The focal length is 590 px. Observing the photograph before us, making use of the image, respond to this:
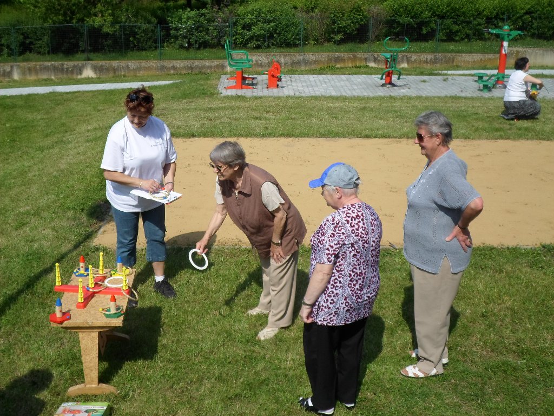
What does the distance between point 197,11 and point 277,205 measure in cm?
1985

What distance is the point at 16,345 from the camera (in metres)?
5.07

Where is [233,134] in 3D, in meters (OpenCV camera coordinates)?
(-0.81, -1.37, 11.06)

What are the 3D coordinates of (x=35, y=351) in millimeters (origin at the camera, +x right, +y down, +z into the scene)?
(-2028, 1204, 4984)

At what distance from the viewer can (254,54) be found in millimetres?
21234

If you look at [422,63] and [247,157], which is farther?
[422,63]

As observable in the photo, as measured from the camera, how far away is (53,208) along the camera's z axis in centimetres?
806

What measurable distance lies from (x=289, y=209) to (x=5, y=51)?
19.7 metres

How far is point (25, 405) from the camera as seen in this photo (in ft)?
14.3

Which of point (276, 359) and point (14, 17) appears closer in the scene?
point (276, 359)

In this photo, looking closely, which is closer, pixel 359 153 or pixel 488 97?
pixel 359 153

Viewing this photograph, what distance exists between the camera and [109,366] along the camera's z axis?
4.79 meters

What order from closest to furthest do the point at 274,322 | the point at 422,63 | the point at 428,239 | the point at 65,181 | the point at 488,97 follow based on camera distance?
1. the point at 428,239
2. the point at 274,322
3. the point at 65,181
4. the point at 488,97
5. the point at 422,63

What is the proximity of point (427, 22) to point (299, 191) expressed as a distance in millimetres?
16844

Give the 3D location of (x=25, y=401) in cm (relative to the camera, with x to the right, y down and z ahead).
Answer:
(-187, 144, 442)

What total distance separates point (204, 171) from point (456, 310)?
4901mm

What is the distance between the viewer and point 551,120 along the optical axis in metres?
12.5

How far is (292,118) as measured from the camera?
12430 millimetres

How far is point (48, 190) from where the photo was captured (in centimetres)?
873

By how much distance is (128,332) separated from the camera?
526cm

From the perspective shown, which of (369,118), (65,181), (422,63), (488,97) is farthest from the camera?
(422,63)

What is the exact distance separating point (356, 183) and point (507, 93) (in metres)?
9.87

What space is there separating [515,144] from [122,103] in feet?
29.7
